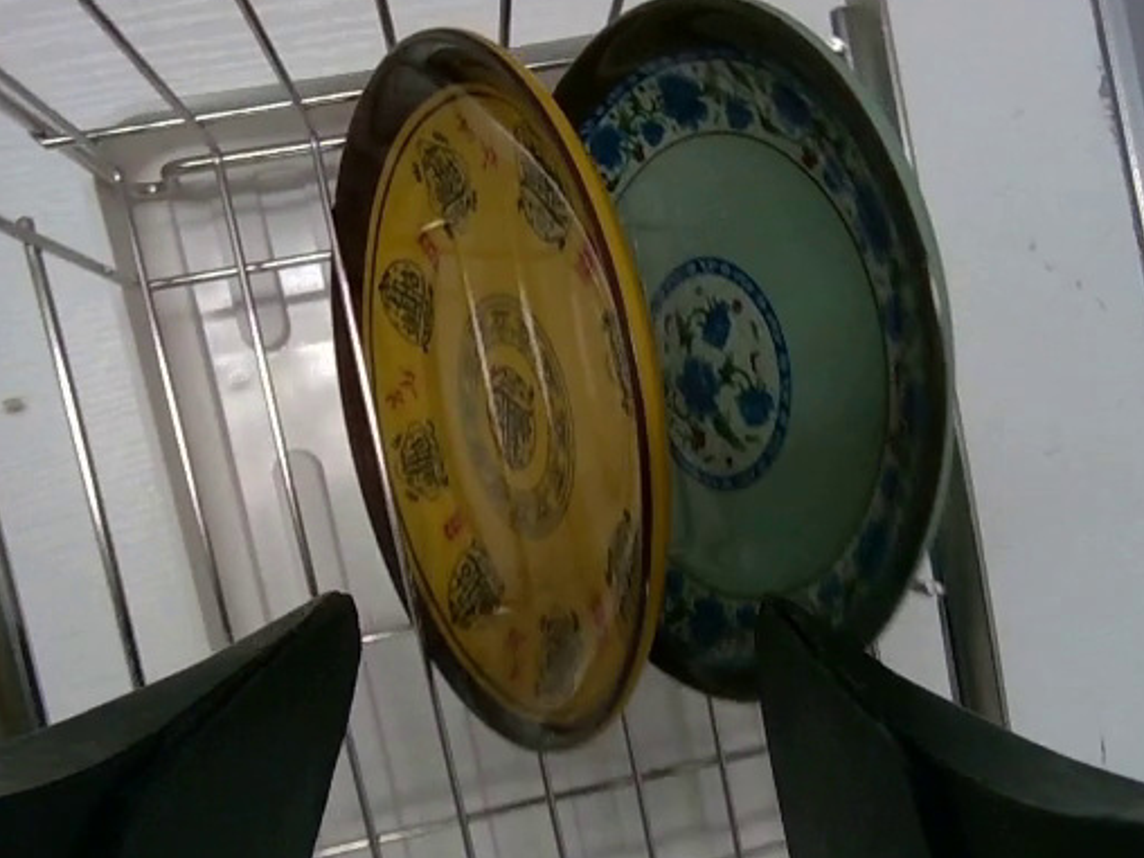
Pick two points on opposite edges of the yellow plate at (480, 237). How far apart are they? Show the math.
True size ≈ 14.3 cm
Edge pixels: (436, 30), (564, 746)
Apparent size = √((564 − 436)² + (746 − 30)²) = 727 px
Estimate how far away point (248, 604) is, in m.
0.286
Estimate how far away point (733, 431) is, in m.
0.203
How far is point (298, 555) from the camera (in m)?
0.281
